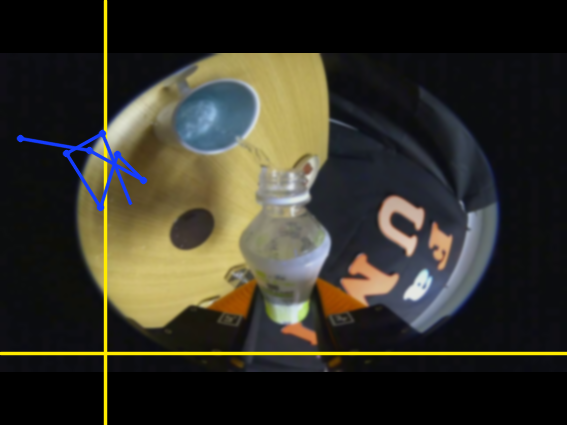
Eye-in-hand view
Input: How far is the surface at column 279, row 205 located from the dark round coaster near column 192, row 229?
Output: 24.2 cm.
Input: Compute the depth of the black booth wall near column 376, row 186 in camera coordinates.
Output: 62.5 cm.
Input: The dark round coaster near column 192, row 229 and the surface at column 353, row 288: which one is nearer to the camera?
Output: The dark round coaster near column 192, row 229.
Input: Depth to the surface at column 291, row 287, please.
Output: 8.8 cm.
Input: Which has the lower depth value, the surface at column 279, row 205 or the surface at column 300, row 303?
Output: The surface at column 279, row 205.
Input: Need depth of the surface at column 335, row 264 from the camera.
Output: 55.2 cm.
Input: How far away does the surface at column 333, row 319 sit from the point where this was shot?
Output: 6.2 cm.
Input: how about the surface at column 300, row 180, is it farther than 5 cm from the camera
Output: Yes.
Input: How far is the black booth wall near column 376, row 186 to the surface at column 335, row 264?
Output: 48.7 cm.
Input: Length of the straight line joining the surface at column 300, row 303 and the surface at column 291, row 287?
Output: 4.5 cm.
